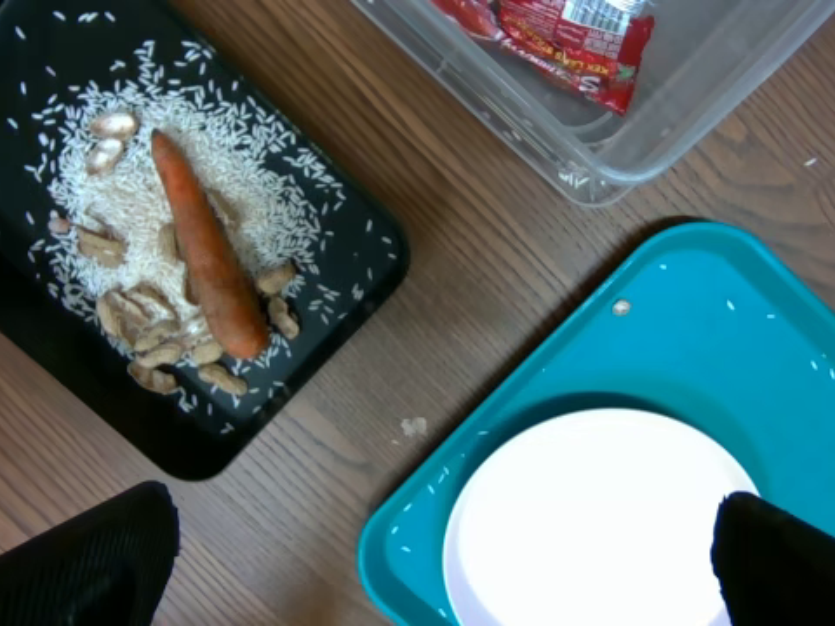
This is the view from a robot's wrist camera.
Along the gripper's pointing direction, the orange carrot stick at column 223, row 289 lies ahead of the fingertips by 20.4 cm.
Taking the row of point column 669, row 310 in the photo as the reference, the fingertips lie below it.
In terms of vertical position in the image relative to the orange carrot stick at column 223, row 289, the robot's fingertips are further down.
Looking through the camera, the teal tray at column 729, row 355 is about 31.8 cm away.
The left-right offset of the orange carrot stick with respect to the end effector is 11.9 cm left.
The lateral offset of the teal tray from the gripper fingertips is 15.9 cm right.
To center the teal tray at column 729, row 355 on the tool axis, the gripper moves 15.9 cm right and 8.8 cm down.
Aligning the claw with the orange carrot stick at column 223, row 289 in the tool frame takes 11.9 cm left and 4.7 cm down.
